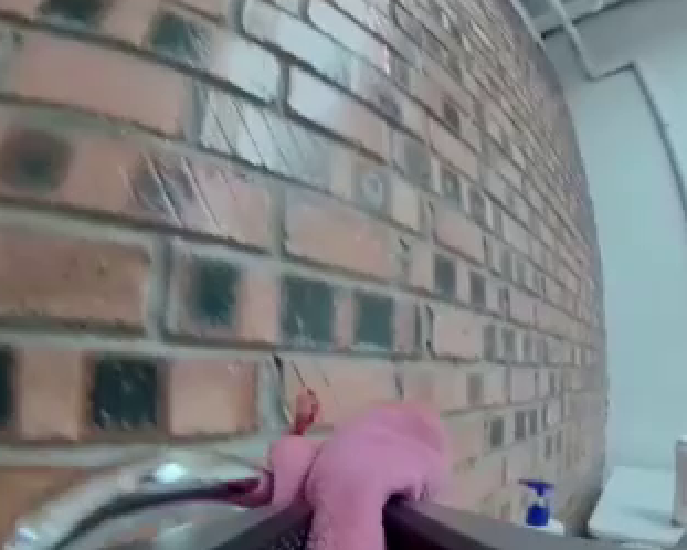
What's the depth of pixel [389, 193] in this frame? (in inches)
around 12.8 in
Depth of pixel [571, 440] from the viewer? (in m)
around 0.630 m
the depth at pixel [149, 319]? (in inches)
around 6.6 in
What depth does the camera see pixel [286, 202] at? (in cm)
around 24.4 cm
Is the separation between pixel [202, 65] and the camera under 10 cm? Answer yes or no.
no
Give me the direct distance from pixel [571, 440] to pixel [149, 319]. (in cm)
around 86.8 cm
